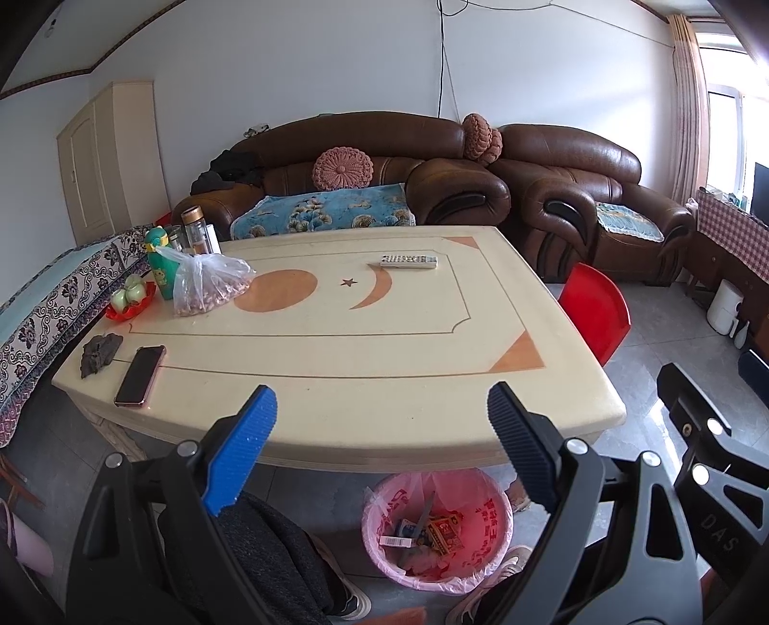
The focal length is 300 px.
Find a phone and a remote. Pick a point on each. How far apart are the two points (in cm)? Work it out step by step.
Phone: at (140, 368), depth ≈ 43.3 cm
Remote: at (409, 261), depth ≈ 72.7 cm
Difference across the image ≈ 60.0 cm
Depth difference = 72.7 - 43.3 = 29.4 cm
Total distance = √(difference across the image² + depth difference²) = √(60.0² + 29.4²) = 66.8 cm
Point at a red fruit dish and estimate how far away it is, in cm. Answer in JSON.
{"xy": [130, 303], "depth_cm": 61.3}
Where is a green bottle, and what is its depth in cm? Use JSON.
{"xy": [159, 265], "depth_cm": 62.0}
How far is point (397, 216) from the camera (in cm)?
134.7
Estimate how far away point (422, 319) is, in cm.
55.9
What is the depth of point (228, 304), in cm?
64.1
